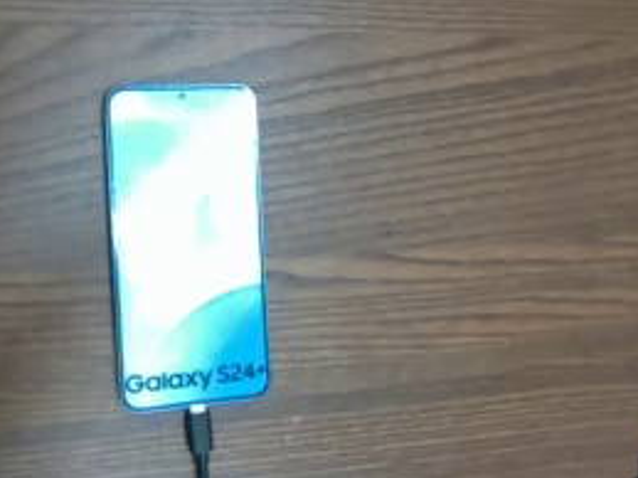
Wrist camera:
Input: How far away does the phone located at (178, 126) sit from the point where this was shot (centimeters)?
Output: 39.9 cm
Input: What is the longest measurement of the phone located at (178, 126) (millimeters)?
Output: 156 mm
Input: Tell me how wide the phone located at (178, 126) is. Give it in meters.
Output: 0.074 m
